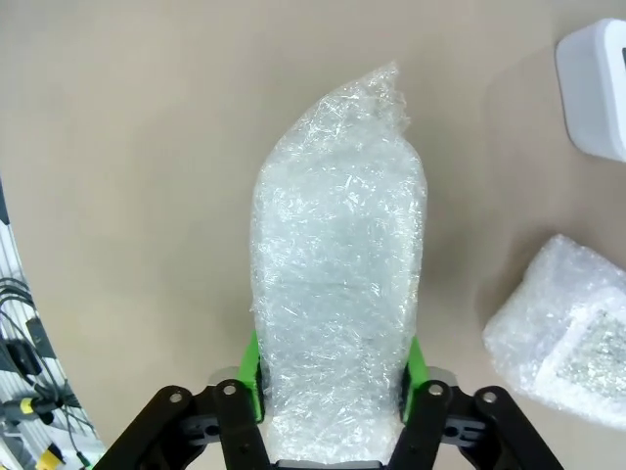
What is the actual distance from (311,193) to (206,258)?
11.5 cm

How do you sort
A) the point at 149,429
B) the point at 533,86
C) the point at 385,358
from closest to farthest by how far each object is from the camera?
the point at 149,429, the point at 385,358, the point at 533,86

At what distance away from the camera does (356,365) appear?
112 mm

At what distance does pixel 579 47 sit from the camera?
118 millimetres

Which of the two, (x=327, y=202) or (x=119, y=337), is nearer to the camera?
(x=327, y=202)

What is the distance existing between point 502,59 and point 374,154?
11.5cm

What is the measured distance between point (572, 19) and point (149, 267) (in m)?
0.293

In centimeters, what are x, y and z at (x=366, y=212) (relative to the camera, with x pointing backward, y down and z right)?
(-9.9, -0.9, 1.5)

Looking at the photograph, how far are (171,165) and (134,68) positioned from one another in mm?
63

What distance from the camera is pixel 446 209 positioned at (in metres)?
0.173

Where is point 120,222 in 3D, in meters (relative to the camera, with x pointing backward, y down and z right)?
(-0.194, -0.013, -0.117)

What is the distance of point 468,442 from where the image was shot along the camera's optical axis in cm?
9.3

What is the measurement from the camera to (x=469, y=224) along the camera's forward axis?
17.4cm

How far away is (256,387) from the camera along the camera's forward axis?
111 millimetres

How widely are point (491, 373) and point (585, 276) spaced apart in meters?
0.097

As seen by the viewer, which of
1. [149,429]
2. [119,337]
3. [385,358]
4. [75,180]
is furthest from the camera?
[119,337]

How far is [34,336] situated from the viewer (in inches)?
15.84

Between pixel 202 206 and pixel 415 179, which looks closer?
pixel 415 179

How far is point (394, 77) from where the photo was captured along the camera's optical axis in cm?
14.3

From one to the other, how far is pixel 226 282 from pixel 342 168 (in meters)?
0.122

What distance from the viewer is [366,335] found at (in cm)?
10.9

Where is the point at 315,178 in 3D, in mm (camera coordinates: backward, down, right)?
(-99, -18, 1)

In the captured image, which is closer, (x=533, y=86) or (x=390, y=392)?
(x=390, y=392)
